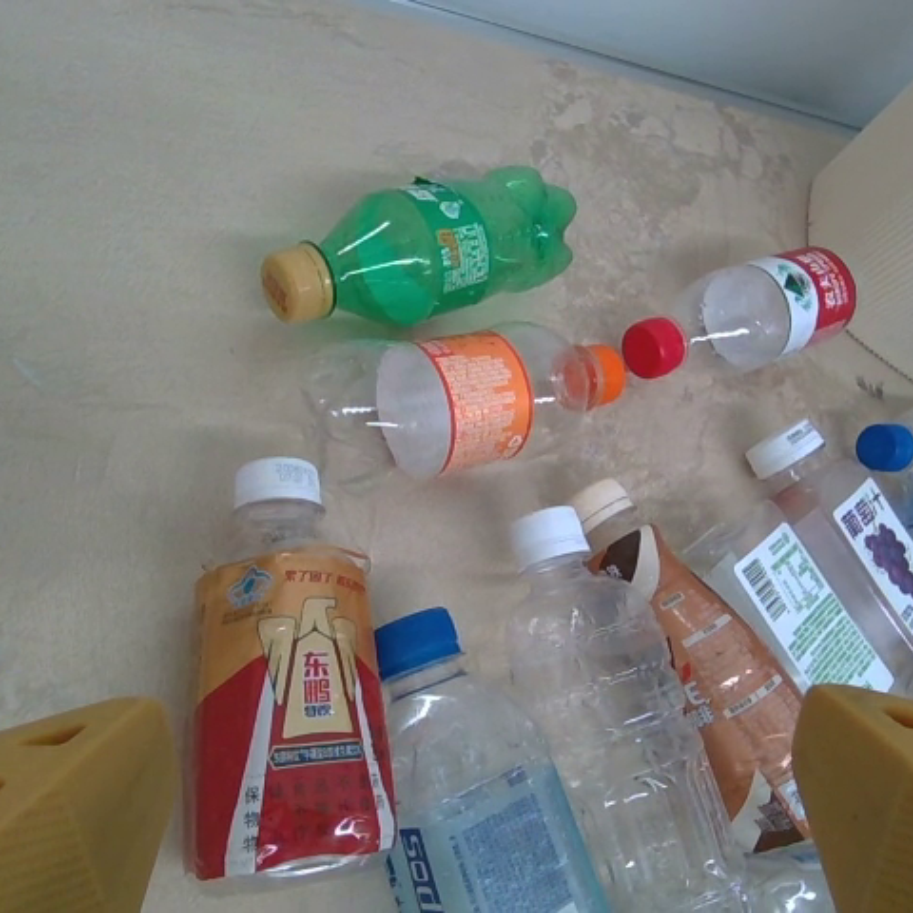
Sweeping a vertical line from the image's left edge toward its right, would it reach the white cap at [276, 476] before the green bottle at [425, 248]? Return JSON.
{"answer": "yes"}
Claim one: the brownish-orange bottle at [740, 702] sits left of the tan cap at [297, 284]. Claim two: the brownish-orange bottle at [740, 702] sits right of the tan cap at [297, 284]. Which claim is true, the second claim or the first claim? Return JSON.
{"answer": "the second claim"}
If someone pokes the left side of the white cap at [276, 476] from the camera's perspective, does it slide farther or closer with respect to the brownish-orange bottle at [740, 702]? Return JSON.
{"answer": "closer"}
